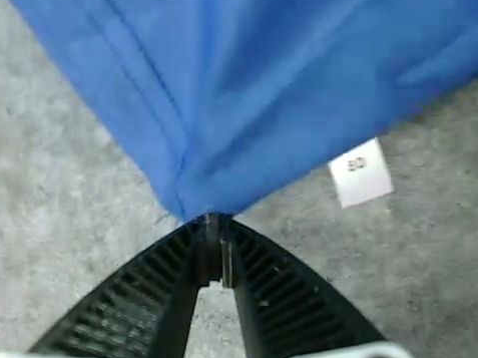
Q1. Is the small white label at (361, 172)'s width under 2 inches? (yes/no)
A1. Yes

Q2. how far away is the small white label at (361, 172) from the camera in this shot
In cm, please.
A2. About 14 centimeters.

